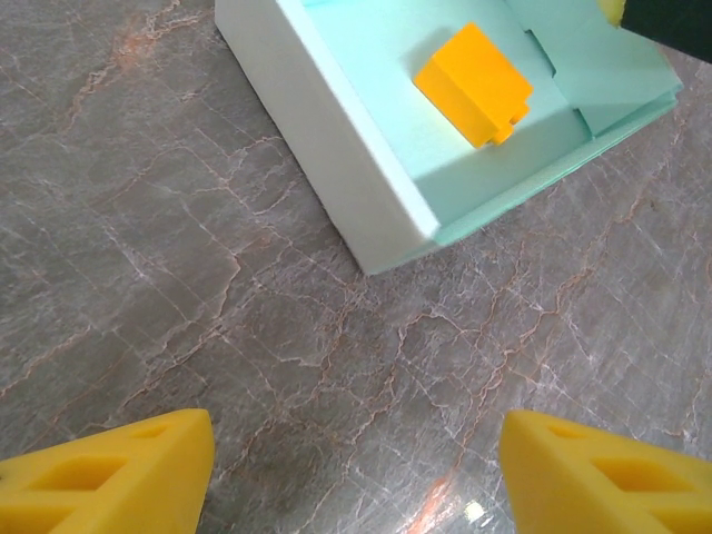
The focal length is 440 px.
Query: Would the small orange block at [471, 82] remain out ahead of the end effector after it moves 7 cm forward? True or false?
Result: true
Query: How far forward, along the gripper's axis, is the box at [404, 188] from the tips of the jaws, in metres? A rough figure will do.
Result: 0.04
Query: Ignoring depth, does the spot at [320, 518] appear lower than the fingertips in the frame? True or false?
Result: true
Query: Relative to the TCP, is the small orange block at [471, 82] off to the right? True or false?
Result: true
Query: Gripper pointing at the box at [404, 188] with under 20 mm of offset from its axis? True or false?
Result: false
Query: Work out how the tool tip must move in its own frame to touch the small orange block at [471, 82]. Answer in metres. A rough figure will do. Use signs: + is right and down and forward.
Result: [0.04, -0.06, 0.11]
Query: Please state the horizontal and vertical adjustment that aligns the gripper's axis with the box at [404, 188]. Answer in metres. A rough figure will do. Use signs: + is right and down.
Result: [0.01, -0.04]
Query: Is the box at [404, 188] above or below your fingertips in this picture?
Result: above
